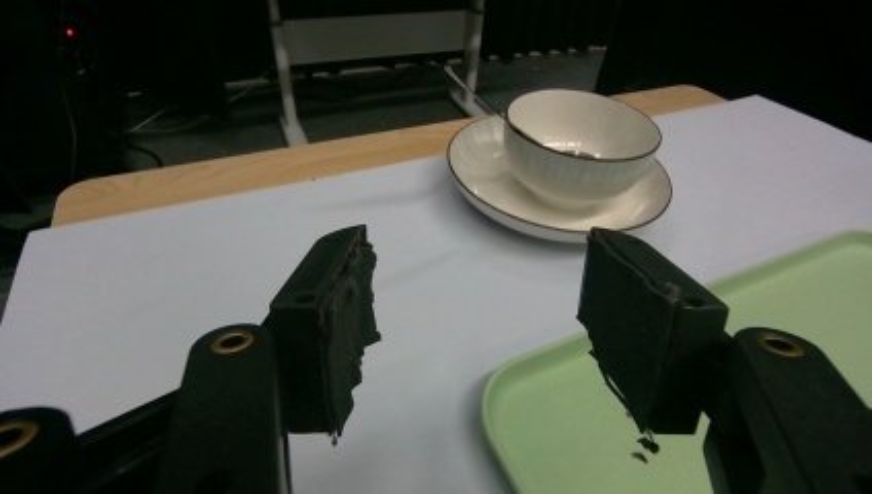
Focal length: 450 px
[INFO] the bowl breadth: 103 mm.
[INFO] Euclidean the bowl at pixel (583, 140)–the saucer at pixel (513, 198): 80 mm.
